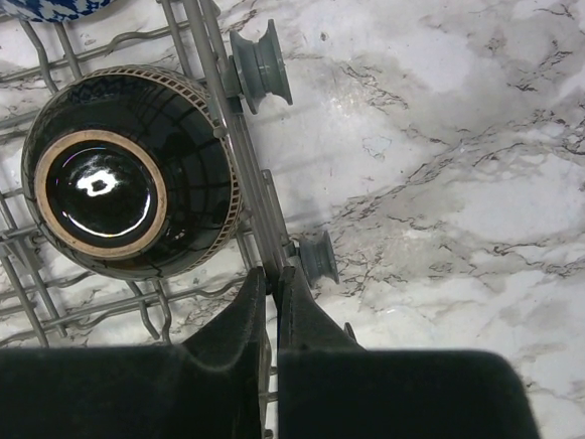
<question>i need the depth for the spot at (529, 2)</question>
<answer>206 mm</answer>
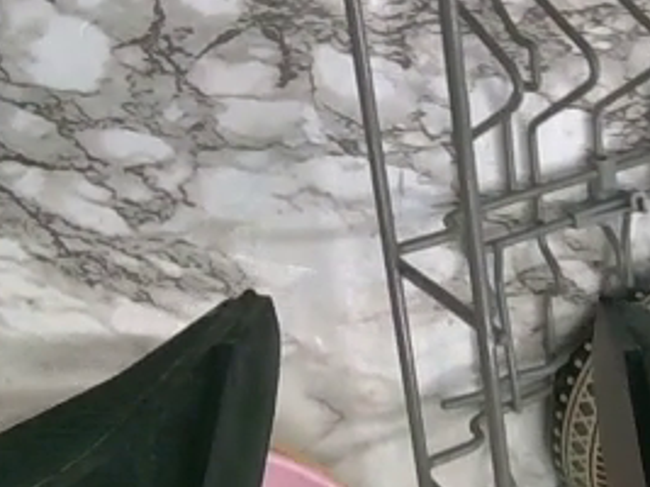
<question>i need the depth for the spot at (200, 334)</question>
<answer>128 mm</answer>
